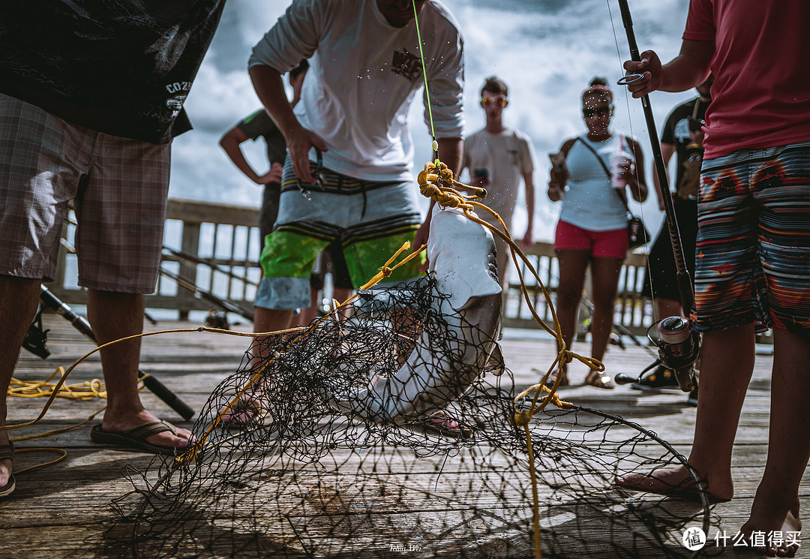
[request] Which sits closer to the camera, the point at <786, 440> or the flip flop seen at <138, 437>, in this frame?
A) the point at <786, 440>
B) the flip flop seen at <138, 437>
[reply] A) the point at <786, 440>
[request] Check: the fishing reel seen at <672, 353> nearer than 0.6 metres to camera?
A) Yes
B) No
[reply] B) No
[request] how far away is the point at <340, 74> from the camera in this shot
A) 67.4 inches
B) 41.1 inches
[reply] A) 67.4 inches
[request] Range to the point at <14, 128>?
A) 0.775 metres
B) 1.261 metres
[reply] B) 1.261 metres
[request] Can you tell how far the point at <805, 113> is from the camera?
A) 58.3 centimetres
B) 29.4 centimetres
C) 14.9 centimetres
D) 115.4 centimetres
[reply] D) 115.4 centimetres
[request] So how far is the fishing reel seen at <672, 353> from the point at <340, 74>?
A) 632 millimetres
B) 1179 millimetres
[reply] B) 1179 millimetres
